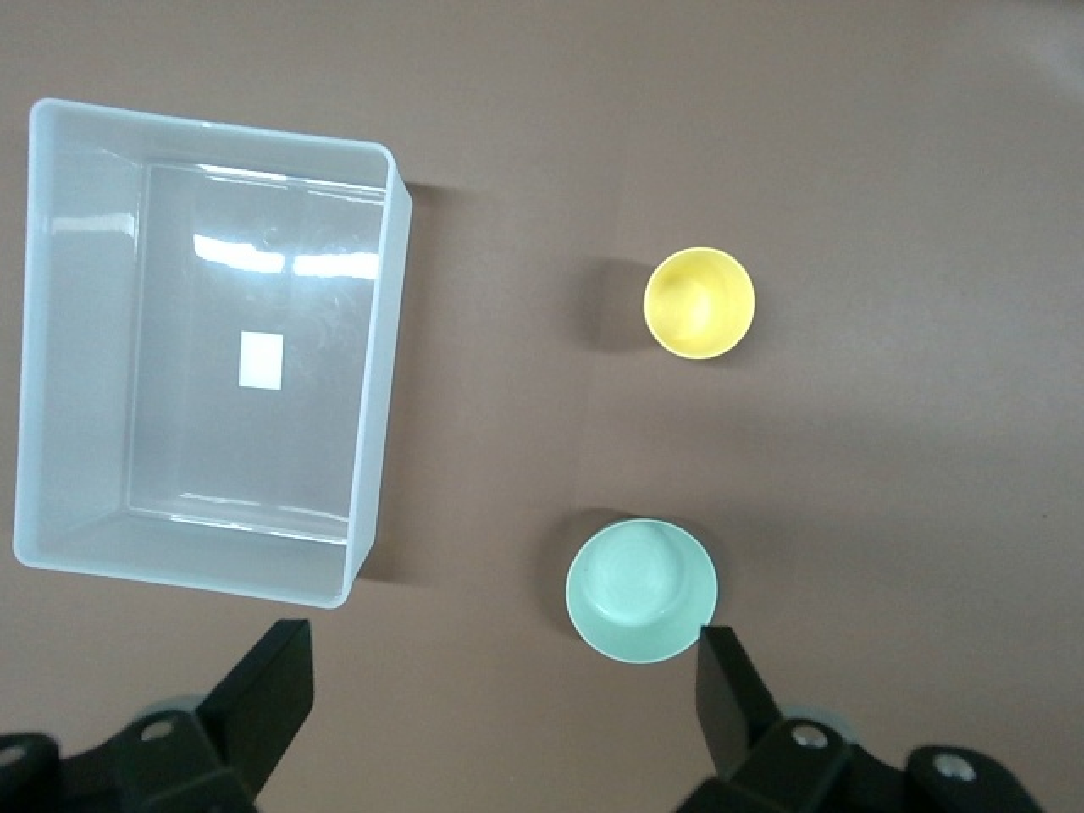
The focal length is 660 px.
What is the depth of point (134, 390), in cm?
54.8
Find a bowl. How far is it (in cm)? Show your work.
Location: (641, 590)
Edges: (566, 591), (718, 591)
Size in pixels = 718 − 566 = 152 px
Actual size ≈ 12.5 cm
Distance = focal length × actual size ÷ size in pixels = 660 × 12.5 ÷ 152 = 54.3 cm
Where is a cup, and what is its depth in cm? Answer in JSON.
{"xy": [700, 302], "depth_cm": 53.3}
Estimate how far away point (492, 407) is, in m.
0.547
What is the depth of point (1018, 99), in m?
0.517
